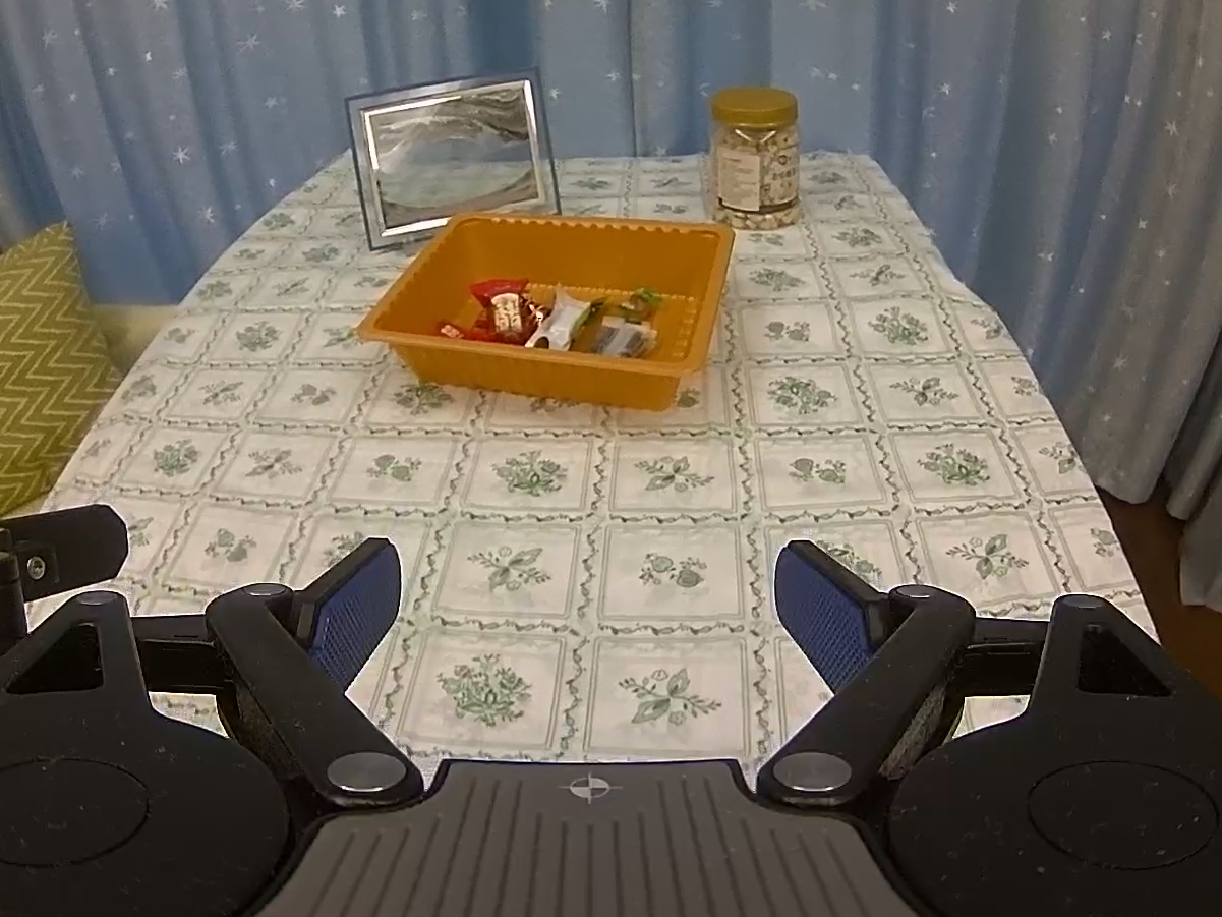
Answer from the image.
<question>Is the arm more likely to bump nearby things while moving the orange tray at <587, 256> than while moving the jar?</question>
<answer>yes</answer>
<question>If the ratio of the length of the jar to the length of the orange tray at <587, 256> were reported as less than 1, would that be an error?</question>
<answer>no</answer>
